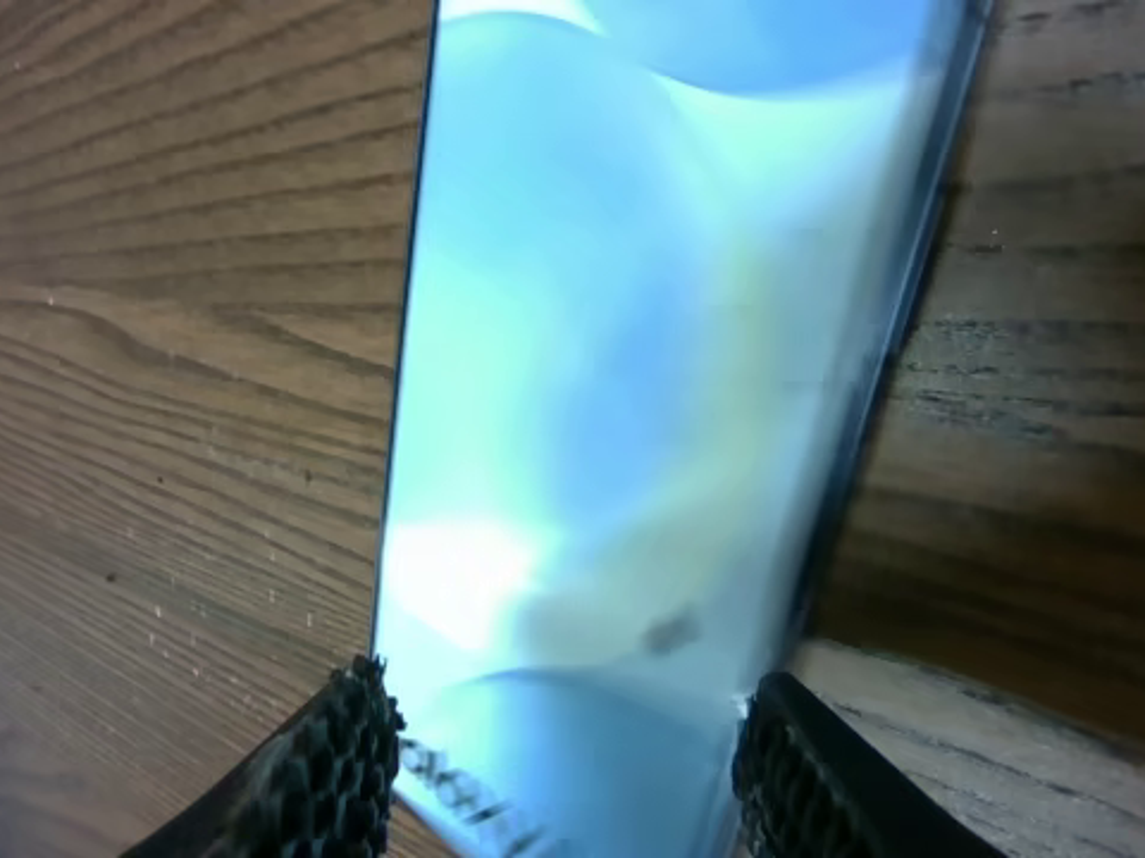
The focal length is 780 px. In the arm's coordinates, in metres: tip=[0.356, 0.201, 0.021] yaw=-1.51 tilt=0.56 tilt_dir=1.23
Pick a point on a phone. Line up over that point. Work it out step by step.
Phone: pixel (685, 146)
Going straight down, the gripper lands at: (665, 632)
Gap right in the image ≈ 0.000 m
Gap up in the image ≈ 0.069 m
Image right, in the arm's axes = (cos(yaw), sin(yaw)) = (cos(-1.51), sin(-1.51)) = (0.061, -0.998)
Image up, in the arm's axes = (-sin(yaw), cos(yaw)) = (0.998, 0.061)
Move = gap right × image right + gap up × image up = 0.000 × (0.061, -0.998) + 0.069 × (0.998, 0.061) = (0.069, 0.004) m
Goal = tip + move = (0.356, 0.201) + (0.069, 0.004) = (0.425, 0.205) m
Length of the move = √(0.069² + 0.004²) = 0.069 m
Lined up to begin with (within 0.02 m)? 0.069 ≥ 0.02, so no
